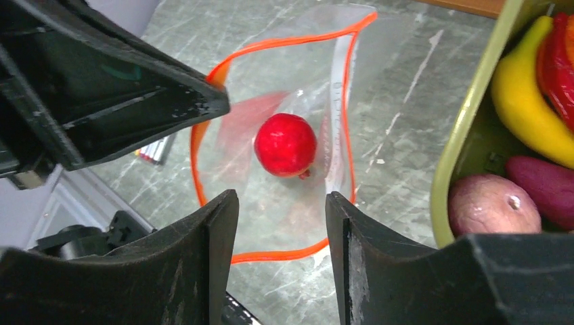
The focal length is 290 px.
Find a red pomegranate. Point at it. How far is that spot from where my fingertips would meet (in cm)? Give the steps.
Where the fingertips would meet: pixel (280, 198), depth ≈ 14.9 cm
Red pomegranate: pixel (285, 139), depth ≈ 31.7 cm
Ahead = object depth − fingertip depth = 31.7 − 14.9 = 16.8 cm
Right of the fingertips ≈ -0.1 cm
Down from the fingertips ≈ -4.2 cm
Straight-line distance = √(ahead² + right² + down²) = √(16.8² + (-0.1)² + (-4.2)²) = 17.3 cm
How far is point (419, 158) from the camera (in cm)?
33.9
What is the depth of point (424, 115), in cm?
34.4
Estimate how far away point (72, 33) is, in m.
0.116
